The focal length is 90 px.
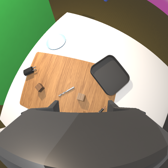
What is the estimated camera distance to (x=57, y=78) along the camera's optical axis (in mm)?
353

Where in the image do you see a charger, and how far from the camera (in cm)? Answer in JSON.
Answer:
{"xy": [28, 71], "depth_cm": 33.3}

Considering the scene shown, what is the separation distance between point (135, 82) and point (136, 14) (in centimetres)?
213.9

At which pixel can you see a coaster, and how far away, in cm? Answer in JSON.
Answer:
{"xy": [56, 41], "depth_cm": 38.4}

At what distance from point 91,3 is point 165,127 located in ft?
7.606

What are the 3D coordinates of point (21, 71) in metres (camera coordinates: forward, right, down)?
(0.361, -0.318, -0.065)

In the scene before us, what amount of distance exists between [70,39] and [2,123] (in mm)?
1659

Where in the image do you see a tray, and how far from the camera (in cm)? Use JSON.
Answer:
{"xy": [109, 74], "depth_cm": 35.4}

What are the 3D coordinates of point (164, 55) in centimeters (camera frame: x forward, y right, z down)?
(112.6, 158.1, -55.9)

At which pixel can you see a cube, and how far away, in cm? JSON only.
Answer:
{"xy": [80, 96], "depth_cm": 31.6}

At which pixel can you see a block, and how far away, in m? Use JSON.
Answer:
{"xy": [39, 87], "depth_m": 0.320}

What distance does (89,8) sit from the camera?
50.68 inches

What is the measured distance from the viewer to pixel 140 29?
1.215 metres

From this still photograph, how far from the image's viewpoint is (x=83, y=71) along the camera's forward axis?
1.178ft

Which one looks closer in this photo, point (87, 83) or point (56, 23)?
point (87, 83)

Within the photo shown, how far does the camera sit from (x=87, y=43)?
386mm

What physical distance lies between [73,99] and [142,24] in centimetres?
209.4

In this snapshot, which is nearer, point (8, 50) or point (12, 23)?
point (12, 23)

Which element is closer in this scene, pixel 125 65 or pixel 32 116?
pixel 32 116

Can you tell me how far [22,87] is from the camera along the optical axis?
1.139 feet

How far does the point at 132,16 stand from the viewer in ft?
4.216

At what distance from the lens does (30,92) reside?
34.1 centimetres
